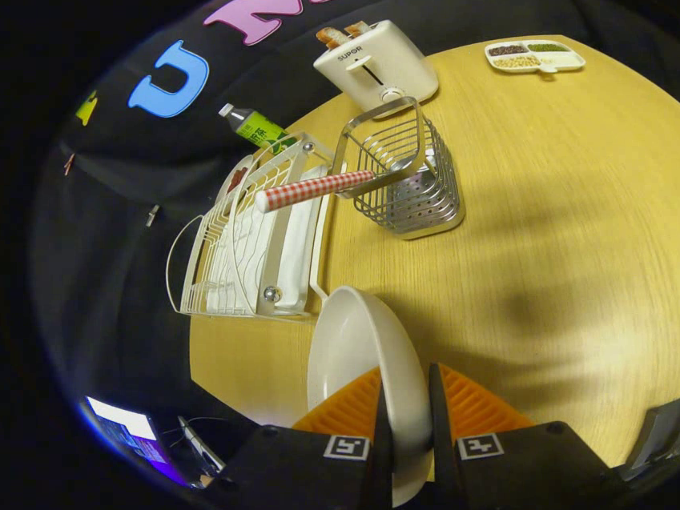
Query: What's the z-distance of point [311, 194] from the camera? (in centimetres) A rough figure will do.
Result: The distance between the lens and point [311, 194] is 16 centimetres.
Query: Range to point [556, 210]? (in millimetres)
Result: In this image, the depth of point [556, 210] is roughly 152 millimetres.
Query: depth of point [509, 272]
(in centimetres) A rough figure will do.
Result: The camera sees point [509, 272] at a depth of 16 centimetres.
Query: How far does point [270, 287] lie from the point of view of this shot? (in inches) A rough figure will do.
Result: The camera is separated from point [270, 287] by 9 inches.
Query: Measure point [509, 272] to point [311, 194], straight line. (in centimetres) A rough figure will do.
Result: Point [311, 194] lies at a distance from point [509, 272] of about 15 centimetres.
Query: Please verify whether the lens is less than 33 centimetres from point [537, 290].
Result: Yes.
